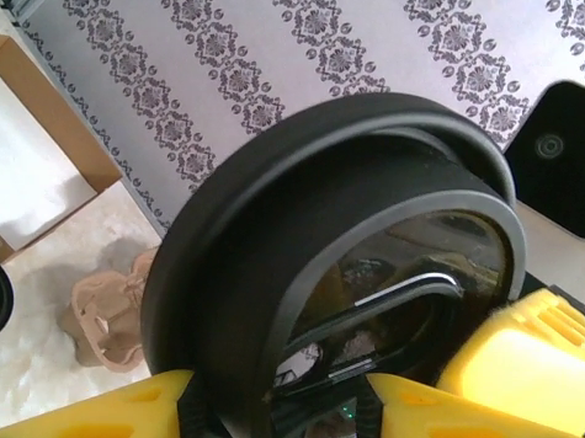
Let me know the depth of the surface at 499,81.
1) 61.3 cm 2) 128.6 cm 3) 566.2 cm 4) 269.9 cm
1
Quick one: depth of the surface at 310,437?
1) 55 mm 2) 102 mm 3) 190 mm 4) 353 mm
2
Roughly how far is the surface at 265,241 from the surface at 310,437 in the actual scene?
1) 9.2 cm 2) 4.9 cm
2
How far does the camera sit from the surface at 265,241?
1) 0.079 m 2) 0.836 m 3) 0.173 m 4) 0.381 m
1
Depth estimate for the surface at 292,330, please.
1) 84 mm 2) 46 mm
1
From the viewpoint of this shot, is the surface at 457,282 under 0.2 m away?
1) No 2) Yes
2
